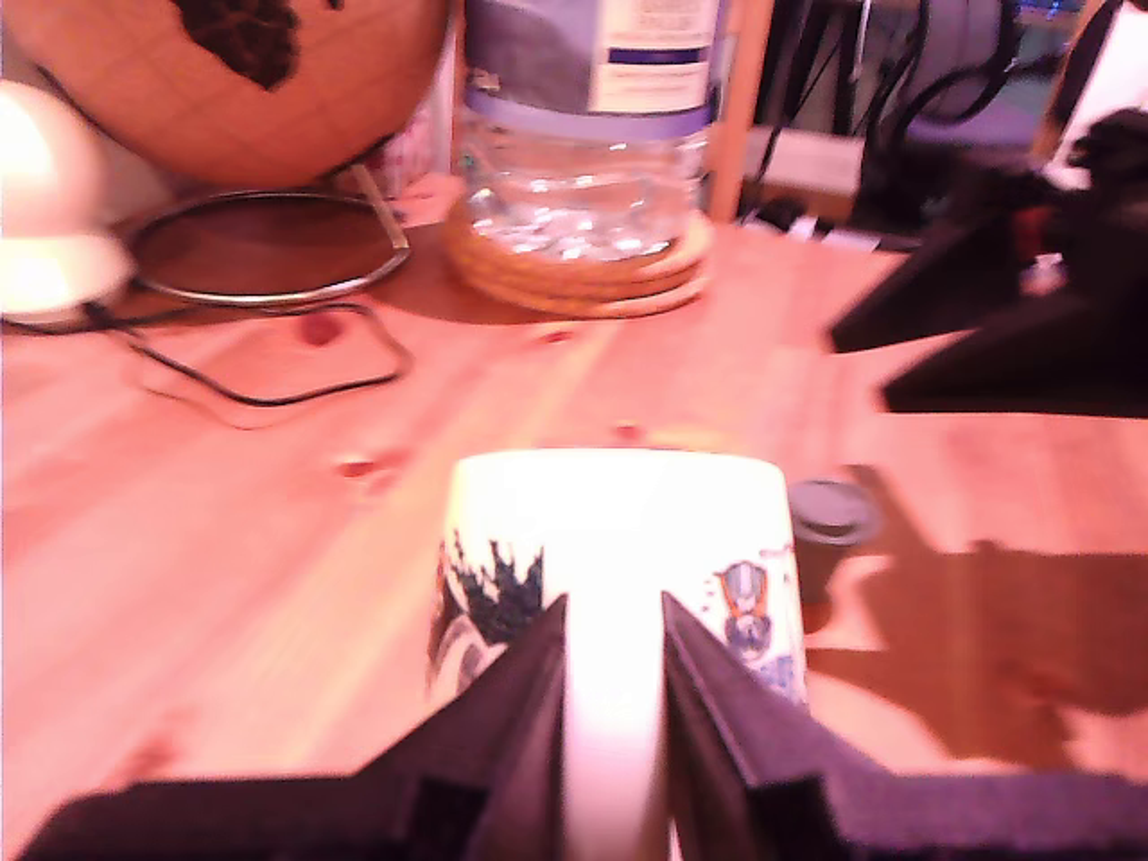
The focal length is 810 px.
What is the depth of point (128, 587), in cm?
29.8
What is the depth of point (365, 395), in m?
0.422
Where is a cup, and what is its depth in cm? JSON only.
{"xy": [607, 528], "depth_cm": 13.8}
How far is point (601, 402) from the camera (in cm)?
43.3
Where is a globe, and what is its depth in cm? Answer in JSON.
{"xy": [257, 94], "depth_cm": 41.7}
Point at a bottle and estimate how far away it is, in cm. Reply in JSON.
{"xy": [587, 90], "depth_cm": 44.1}
